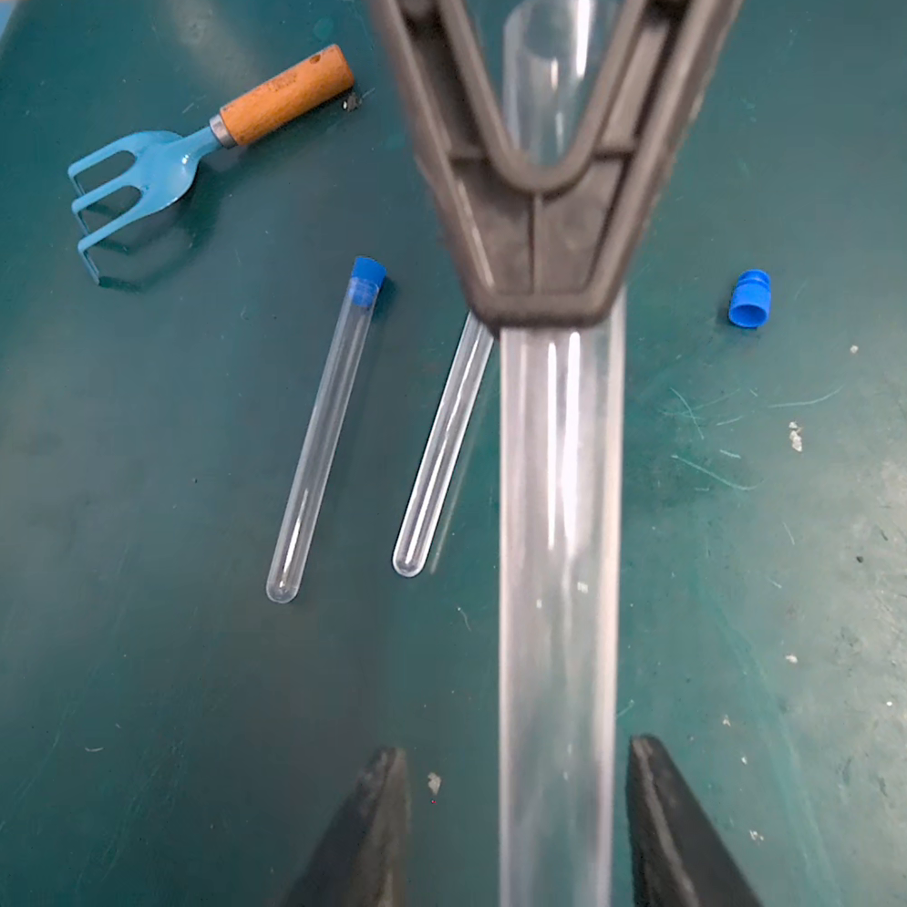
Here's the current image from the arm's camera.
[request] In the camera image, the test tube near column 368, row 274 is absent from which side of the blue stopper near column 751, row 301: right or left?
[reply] right
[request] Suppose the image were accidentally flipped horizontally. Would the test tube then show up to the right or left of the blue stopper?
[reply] right
